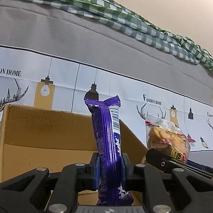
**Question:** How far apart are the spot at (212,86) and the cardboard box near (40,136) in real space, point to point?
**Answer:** 125.1 centimeters

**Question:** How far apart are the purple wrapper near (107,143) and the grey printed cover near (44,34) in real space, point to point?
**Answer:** 49.7 centimeters

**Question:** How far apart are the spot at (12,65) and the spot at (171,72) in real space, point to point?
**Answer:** 72.6 centimeters

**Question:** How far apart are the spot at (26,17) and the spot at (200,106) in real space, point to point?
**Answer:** 107.1 centimeters

